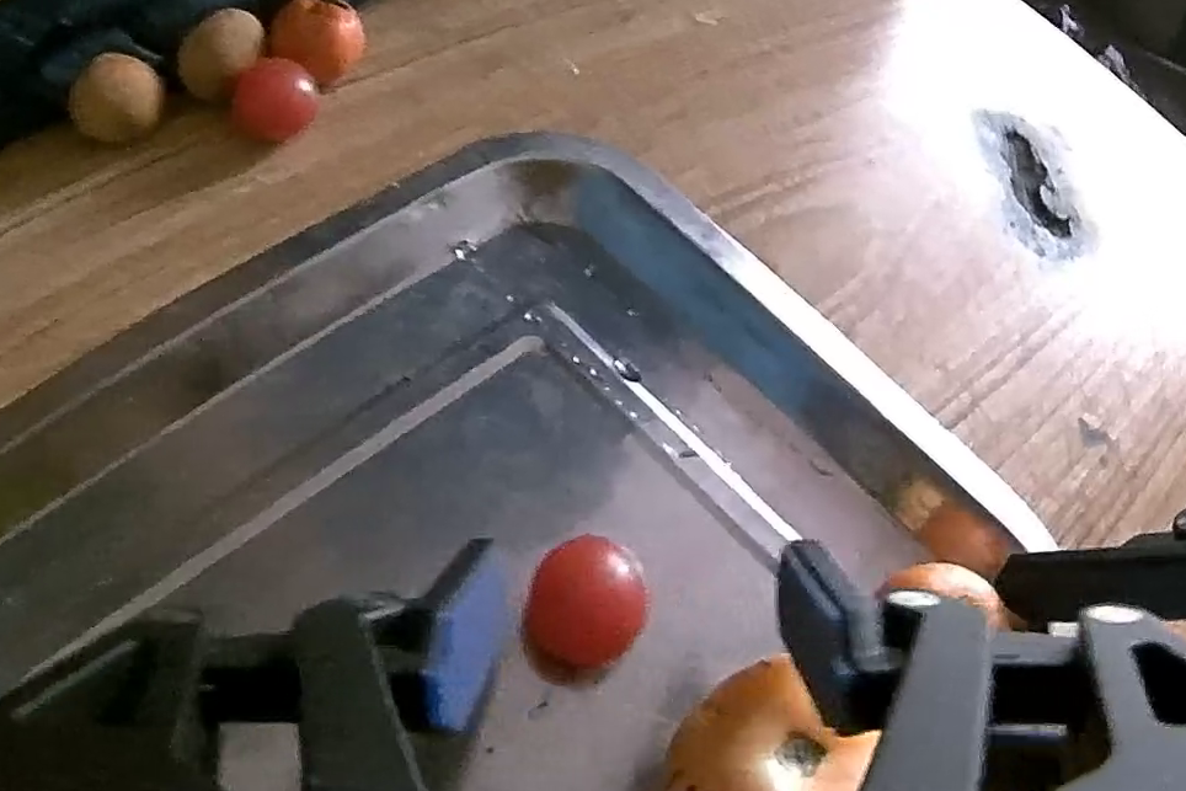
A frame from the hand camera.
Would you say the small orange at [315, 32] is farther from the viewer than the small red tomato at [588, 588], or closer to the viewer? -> Farther
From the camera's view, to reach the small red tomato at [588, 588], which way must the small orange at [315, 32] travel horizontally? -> Right
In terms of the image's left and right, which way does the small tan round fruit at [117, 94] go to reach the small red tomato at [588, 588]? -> Right
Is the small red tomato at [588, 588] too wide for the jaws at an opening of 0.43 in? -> Yep
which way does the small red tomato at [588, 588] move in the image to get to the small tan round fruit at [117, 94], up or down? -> Up
